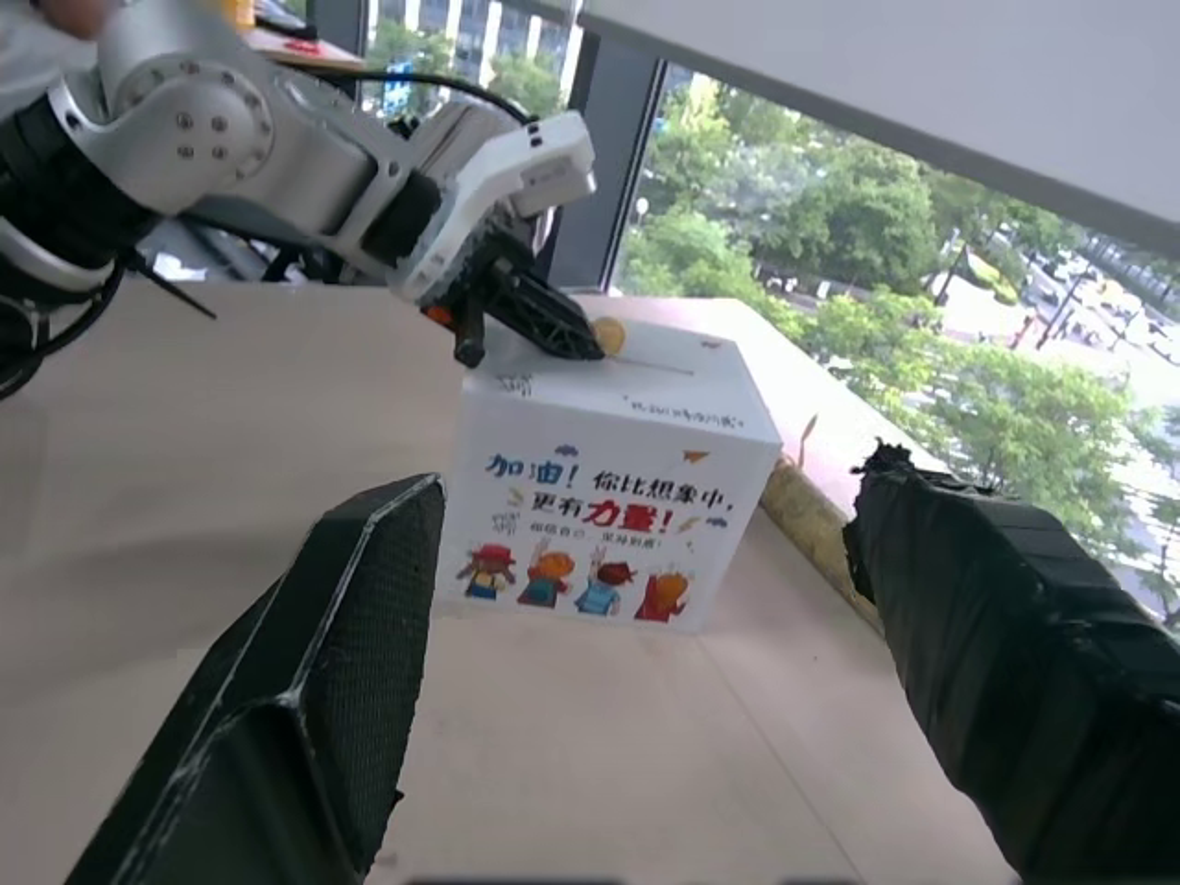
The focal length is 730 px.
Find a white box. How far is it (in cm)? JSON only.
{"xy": [603, 483], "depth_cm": 39.0}
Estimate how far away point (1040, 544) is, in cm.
7.2
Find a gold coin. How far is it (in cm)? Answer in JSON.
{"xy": [609, 330], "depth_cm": 43.0}
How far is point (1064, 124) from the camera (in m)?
0.621
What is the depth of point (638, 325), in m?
0.460
